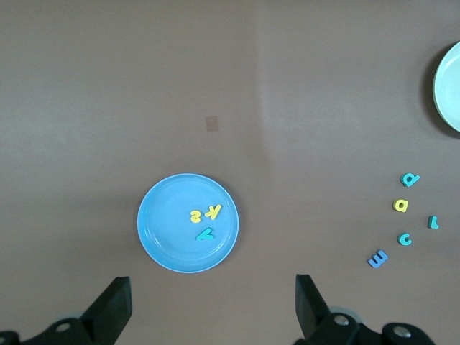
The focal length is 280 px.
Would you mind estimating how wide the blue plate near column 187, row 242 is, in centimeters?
My estimate is 19.6cm.

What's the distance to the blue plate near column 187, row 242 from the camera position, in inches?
The blue plate near column 187, row 242 sits about 22.2in away.

